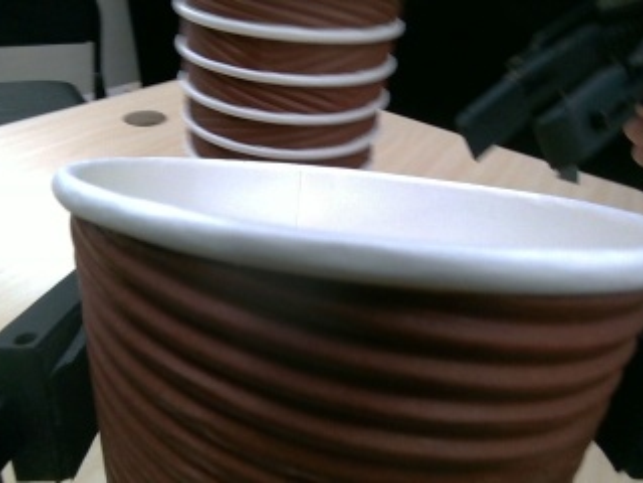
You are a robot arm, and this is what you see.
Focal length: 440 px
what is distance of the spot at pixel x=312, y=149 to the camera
16.9 centimetres.
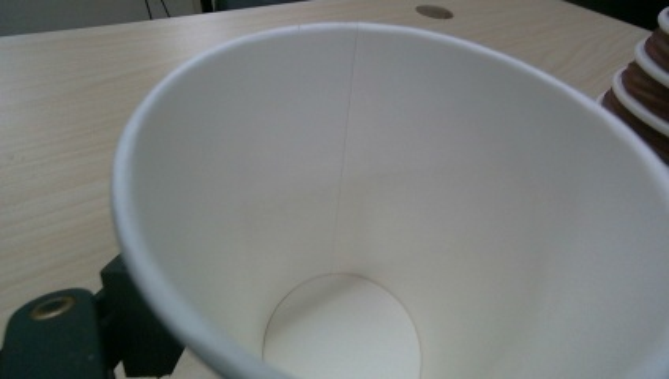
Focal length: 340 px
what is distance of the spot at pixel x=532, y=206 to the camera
8.4 centimetres.
